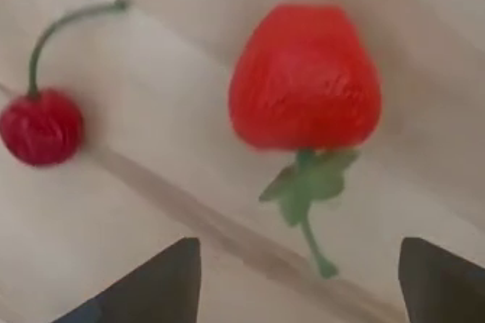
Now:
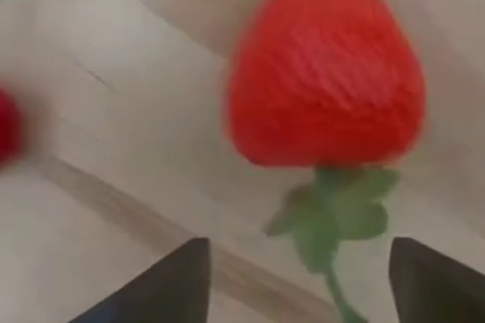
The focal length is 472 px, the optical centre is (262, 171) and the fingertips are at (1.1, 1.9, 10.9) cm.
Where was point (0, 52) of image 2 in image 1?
[69, 70]
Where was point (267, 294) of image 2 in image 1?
[263, 255]
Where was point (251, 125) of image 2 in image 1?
[245, 120]
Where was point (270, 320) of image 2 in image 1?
[266, 278]
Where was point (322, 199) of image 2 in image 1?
[301, 174]
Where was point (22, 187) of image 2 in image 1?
[83, 171]
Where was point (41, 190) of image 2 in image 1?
[96, 173]
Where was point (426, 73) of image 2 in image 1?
[382, 74]
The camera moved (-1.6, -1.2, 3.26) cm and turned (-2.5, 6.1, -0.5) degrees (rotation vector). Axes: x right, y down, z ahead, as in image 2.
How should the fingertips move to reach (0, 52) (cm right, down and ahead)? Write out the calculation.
Same point in image 1: (69, 70)
Lens distortion: small
Without the rotation = (69, 70) rotated by (2.5, -6.1, 0.5) degrees = (6, 40)
Shift in y = 40 - 52 = -12 px
Pixels from centre = 40 - 171 = -131 px
Depth = (focal length × move down - pixels from centre × move ahead) / shift = (472 × (-1.2) - (-131) × 3.26) / (-12) = (-566.4 - (-427.06)) / (-12) = -139.34 / (-12) = 11.6 cm
Right of the camera = (x - centre x) × depth / focal length = (0 - 262) × 11.6 / 472 = -6.4 cm
Down from the camera = (y - centre y) × depth / focal length = (52 - 171) × 11.6 / 472 = -2.9 cm
From the fingertips = (right, down, depth) - fingertips = (-6.4, -2.9, 11.6) - (1.1, 1.9, 10.9) = (-7.5, -4.8, 0.7) cm
Between the fingers? no
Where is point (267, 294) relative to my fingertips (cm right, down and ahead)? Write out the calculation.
Same point in image 1: (263, 255)
Lens distortion: small
Without the rotation = (263, 255) rotated by (2.5, -6.1, 0.5) degrees = (212, 234)
Shift in y = 234 - 294 = -60 px
Pixels from centre = 234 - 171 = 63 px
Depth = (focal length × move down - pixels from centre × move ahead) / shift = (472 × (-1.2) - 63 × 3.26) / (-60) = (-566.4 - 205.38) / (-60) = -771.78 / (-60) = 12.9 cm
Right of the camera = (x - centre x) × depth / focal length = (267 - 262) × 12.9 / 472 = 0.1 cm
Down from the camera = (y - centre y) × depth / focal length = (294 - 171) × 12.9 / 472 = 3.4 cm
From the fingertips = (right, down, depth) - fingertips = (0.1, 3.4, 12.9) - (1.1, 1.9, 10.9) = (-1.0, 1.5, 2.0) cm
Between the fingers? no
